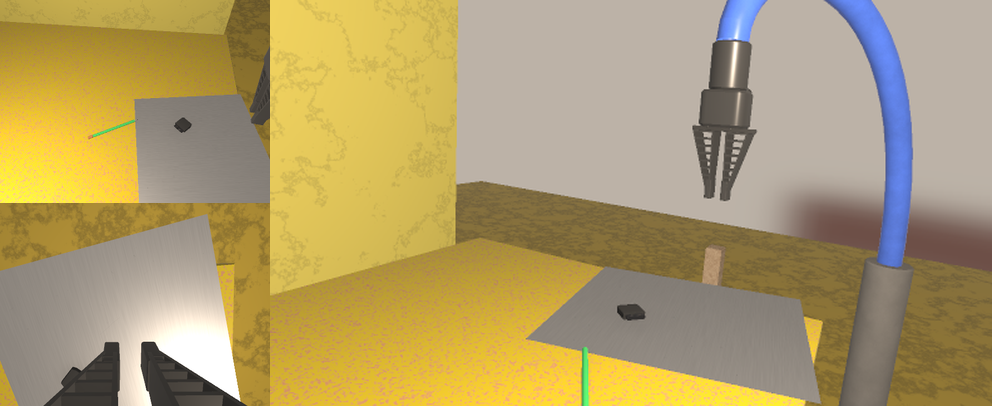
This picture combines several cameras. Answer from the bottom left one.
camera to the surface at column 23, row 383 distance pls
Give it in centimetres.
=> roughly 31.3 centimeters
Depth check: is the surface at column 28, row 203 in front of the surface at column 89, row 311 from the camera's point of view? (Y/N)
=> N
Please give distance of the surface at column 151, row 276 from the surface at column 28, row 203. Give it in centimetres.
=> roughly 101.6 centimeters
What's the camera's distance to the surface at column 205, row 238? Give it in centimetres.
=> roughly 30.3 centimeters
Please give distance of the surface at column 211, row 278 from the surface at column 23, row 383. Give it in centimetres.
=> roughly 32.1 centimeters
